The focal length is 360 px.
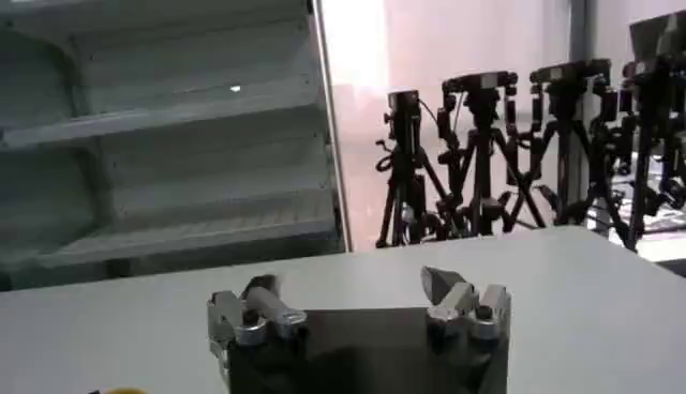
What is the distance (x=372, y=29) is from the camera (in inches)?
53.43

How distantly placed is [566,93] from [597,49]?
22.34 inches

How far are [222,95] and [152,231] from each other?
537mm

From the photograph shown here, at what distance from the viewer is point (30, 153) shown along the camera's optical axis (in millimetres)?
1109

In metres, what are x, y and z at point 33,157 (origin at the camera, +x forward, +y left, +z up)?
(1.110, 0.991, 0.145)

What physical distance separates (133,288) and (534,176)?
127.6cm

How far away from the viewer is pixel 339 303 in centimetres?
46.8

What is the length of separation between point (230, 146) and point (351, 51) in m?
0.578

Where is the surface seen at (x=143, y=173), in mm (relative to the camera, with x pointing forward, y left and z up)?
(1367, 792, 116)

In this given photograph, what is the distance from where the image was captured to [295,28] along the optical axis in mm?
1290

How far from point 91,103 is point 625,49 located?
2157 millimetres

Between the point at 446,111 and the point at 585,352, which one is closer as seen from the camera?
the point at 585,352

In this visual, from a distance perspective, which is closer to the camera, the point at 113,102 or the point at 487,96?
the point at 487,96

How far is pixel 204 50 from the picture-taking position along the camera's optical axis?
130.0 centimetres

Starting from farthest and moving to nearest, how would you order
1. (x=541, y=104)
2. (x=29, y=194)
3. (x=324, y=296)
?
(x=541, y=104) → (x=29, y=194) → (x=324, y=296)

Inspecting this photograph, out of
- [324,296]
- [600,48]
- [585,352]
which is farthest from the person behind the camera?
[600,48]

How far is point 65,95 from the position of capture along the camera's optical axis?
127.2cm

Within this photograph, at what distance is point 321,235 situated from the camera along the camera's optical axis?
1401mm

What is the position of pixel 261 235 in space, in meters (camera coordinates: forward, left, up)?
(1.052, 0.256, -0.092)

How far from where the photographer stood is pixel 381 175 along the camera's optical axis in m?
1.386

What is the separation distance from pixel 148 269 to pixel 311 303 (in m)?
1.212

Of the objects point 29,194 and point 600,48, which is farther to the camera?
point 600,48

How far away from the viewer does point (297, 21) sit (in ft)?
4.215
